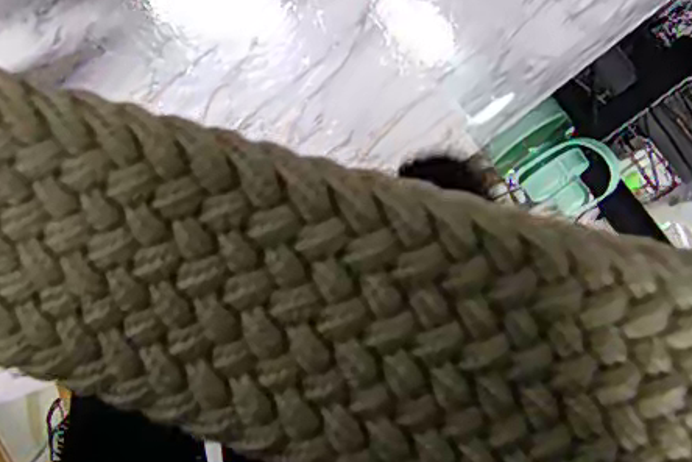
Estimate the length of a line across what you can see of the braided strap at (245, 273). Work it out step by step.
Physical span ~ 2.8 cm
Opposite edges: (198, 436), (282, 148)
Span in pixels = sqrt((282 - 198)**2 + (436 - 148)**2) = 300 px
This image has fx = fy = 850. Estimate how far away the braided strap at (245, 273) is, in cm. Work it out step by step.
Distance from the camera = focal length * physical span / span in pixels = 850 * 2.8 / 300 = 7.9 cm
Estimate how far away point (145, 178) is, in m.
0.082
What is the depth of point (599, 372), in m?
0.081
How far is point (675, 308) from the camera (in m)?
0.082
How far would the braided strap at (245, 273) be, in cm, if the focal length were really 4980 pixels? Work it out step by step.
Distance from the camera = focal length * physical span / span in pixels = 4980 * 2.8 / 300 = 46.5 cm
